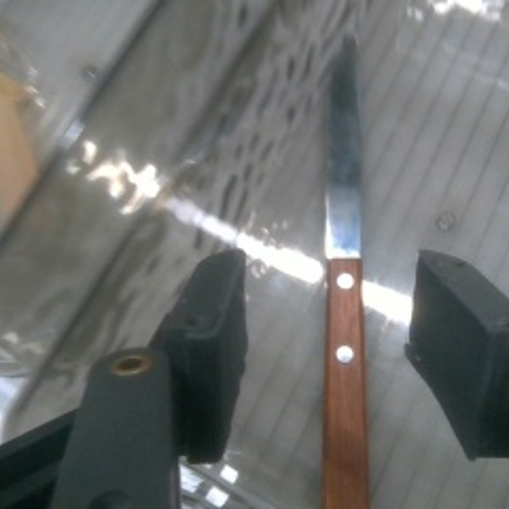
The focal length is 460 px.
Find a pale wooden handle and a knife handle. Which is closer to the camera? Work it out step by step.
Pale wooden handle: pixel (3, 92), depth ~ 21.0 cm
Knife handle: pixel (346, 465), depth ~ 15.6 cm
Compare the depths: 15.6 < 21.0
Answer: knife handle
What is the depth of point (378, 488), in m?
0.162
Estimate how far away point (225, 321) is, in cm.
7.7
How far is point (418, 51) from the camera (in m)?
0.210
